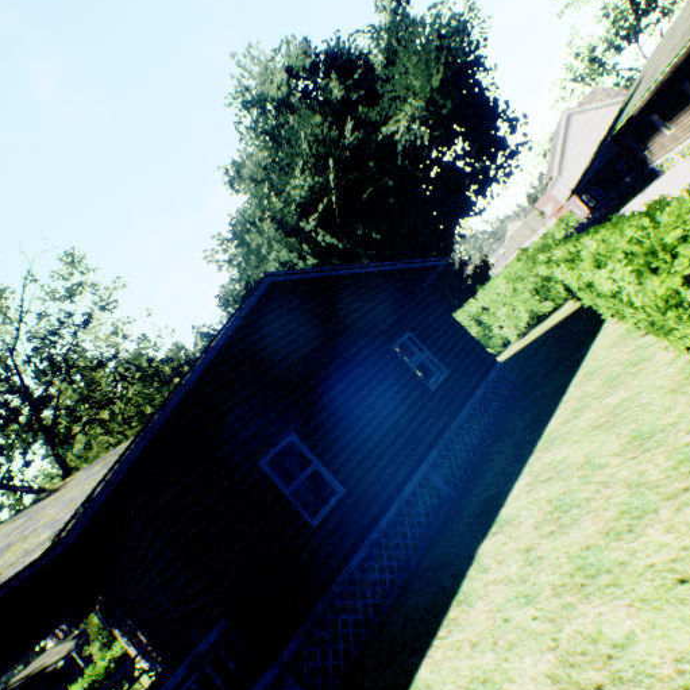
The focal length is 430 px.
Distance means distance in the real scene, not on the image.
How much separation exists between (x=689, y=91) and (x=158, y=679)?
33967mm

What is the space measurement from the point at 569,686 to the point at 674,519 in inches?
79.8

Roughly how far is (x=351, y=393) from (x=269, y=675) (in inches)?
218

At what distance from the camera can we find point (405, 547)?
31.7ft

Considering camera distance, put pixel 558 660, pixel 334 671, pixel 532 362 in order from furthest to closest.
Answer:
pixel 532 362
pixel 334 671
pixel 558 660

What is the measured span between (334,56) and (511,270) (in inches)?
869

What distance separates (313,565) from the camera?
749 centimetres

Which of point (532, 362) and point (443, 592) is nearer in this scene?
point (443, 592)

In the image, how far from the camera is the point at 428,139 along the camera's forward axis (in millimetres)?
31235

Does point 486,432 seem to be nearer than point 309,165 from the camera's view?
Yes

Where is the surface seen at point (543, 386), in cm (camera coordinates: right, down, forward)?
(531, 115, 1190)

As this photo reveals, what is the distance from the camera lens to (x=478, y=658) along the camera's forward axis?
5.00 meters

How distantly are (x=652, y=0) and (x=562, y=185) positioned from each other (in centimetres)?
2037

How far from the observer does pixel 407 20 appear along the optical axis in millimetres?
24606

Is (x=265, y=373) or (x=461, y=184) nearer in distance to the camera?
(x=265, y=373)

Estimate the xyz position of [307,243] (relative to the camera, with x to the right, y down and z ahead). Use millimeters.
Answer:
(-2616, -6802, 29402)

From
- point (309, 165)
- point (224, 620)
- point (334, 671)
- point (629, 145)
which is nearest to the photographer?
point (224, 620)

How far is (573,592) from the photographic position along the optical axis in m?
4.80

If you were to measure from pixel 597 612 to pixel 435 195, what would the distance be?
94.6 ft

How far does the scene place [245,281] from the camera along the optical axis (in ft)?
115

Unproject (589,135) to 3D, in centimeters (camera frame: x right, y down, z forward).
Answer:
(2842, -2434, 5309)

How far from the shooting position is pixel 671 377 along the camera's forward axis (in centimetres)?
716

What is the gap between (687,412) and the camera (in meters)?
6.03
